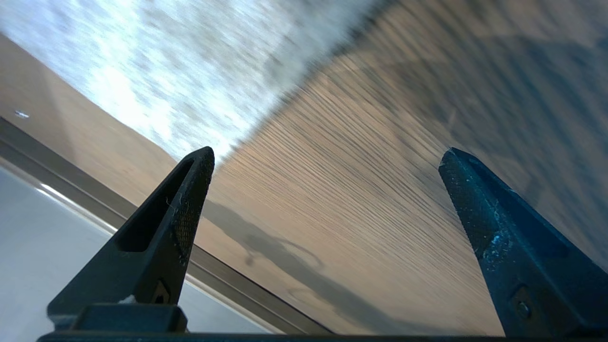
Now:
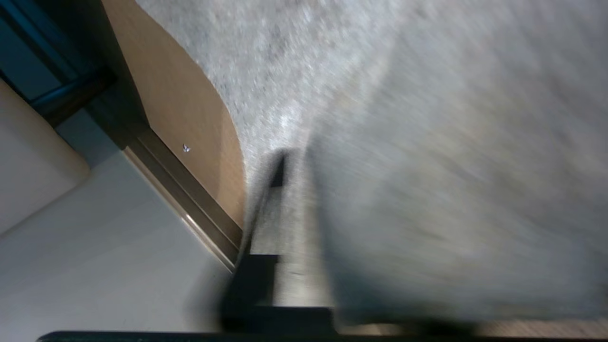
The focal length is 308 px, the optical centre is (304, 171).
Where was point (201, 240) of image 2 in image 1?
[67, 205]
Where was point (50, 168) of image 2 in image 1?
out of view
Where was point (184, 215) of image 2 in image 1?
[41, 187]
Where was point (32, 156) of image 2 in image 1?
out of view
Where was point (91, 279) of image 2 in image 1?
out of view
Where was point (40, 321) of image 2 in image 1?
out of view
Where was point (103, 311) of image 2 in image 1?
out of view
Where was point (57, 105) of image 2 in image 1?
out of view
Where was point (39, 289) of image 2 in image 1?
out of view
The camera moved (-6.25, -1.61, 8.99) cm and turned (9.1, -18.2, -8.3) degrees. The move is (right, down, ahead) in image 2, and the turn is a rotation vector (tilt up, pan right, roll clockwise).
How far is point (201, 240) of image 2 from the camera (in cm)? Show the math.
Match in image 1: (67, 205)
Lens distortion: small
Corrected for the turn = (67, 205) rotated by (-9.1, 18.2, 8.3) degrees = (187, 223)
Parallax in y = 223 − 240 = -17 px
Pixels from centre = 223 − 171 = 52 px
Depth = (focal length × move down − pixels from centre × move ahead) ÷ parallax = (308 × (-1.61) − 52 × 8.99) ÷ (-17) = (-495.88 − 467.48) ÷ (-17) = -963.36 ÷ (-17) = 56.7 cm
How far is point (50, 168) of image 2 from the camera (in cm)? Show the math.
Match in image 1: out of view, so can't triangulate
Depth ≈ 46.0 cm
